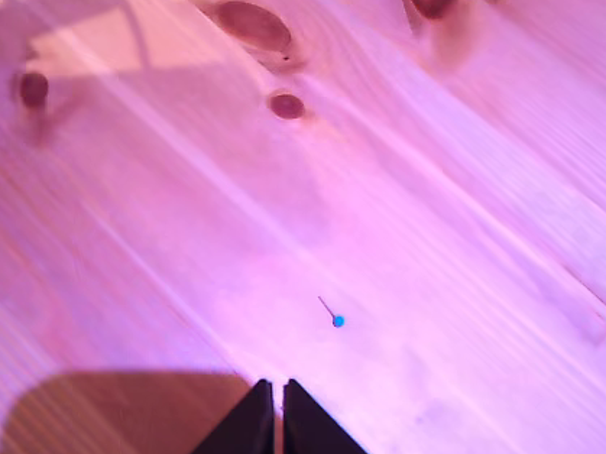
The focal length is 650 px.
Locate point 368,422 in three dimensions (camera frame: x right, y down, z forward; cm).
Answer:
(2.2, 6.8, 22.4)

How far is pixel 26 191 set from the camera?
246 millimetres

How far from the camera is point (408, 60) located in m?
0.283

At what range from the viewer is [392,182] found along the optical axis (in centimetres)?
26.1

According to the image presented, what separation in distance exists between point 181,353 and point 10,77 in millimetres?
134

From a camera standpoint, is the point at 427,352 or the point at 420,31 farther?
the point at 420,31

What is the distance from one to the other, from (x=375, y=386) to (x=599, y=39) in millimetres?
182

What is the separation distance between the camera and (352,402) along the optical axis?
8.91 inches

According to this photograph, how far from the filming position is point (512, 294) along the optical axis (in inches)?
9.73

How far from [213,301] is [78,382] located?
5.4cm

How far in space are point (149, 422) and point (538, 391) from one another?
13.6 cm

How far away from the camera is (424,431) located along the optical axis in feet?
0.738

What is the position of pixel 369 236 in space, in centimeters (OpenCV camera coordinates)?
(2.5, 0.4, 25.1)

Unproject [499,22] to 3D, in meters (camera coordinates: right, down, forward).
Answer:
(0.085, -0.088, 0.294)

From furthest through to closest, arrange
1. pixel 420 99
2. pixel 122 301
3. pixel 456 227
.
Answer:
1. pixel 420 99
2. pixel 456 227
3. pixel 122 301

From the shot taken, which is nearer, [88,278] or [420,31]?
[88,278]

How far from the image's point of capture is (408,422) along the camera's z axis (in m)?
0.226

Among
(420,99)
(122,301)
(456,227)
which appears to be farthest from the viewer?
(420,99)

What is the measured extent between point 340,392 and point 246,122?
0.113 metres

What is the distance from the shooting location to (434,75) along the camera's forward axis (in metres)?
0.281

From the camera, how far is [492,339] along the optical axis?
0.240m

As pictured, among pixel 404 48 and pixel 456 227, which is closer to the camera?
pixel 456 227

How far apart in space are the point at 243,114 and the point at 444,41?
93 mm
